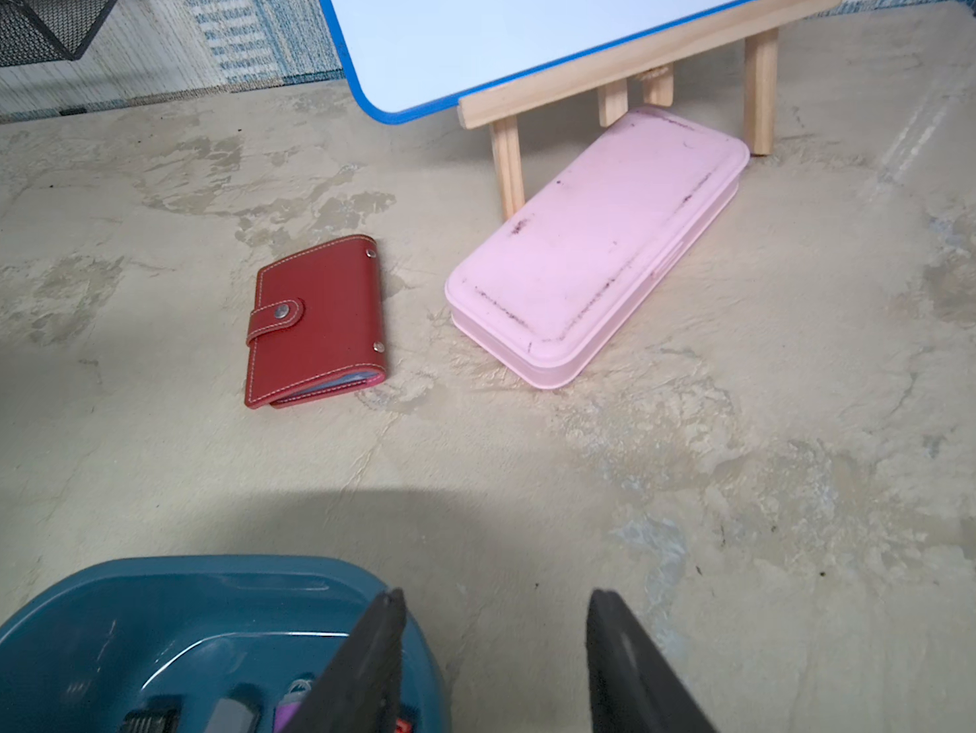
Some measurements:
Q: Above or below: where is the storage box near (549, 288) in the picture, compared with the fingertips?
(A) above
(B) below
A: A
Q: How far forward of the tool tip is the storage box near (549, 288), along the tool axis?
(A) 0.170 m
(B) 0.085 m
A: A
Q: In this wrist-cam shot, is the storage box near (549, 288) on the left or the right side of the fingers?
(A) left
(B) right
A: B
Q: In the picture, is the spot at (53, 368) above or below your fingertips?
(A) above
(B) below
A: A
